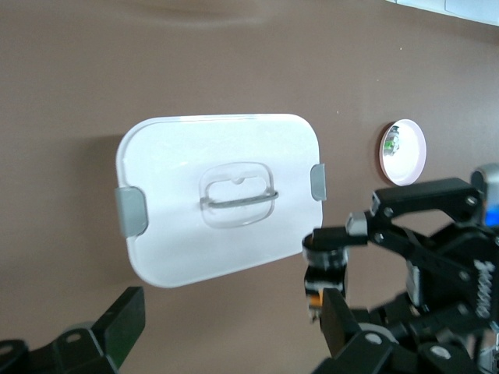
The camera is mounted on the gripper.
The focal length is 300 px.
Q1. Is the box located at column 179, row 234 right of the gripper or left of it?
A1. Left, I think.

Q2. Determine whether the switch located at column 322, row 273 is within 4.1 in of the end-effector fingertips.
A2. yes

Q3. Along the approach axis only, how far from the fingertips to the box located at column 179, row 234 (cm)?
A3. Looks like 25.8 cm.

